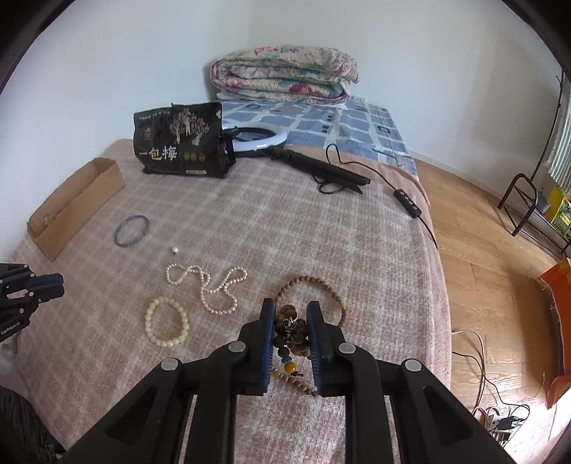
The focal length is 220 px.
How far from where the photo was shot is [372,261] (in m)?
0.278

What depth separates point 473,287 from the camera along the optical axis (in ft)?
2.115

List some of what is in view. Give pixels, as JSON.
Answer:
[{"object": "brown bead necklace", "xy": [290, 330]}]

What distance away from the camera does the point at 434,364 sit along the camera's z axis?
183 mm

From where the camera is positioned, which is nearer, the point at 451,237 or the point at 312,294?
the point at 312,294

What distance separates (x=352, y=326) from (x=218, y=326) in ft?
0.470

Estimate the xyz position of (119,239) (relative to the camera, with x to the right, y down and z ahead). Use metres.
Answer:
(-0.278, -0.014, 0.285)

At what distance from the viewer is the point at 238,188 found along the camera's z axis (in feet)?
1.230

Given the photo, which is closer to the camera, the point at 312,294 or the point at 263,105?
the point at 312,294

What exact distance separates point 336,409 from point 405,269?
0.199 metres

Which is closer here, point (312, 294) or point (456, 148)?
point (312, 294)

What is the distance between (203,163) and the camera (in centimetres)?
37.3

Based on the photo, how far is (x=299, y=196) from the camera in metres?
0.367

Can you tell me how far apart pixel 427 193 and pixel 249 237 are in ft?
3.784

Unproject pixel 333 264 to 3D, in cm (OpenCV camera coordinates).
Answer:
(5.9, 2.1, 27.4)

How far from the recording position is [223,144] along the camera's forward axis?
0.360 m

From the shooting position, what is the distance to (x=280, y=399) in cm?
17.1

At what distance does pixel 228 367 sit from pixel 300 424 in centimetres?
15.1
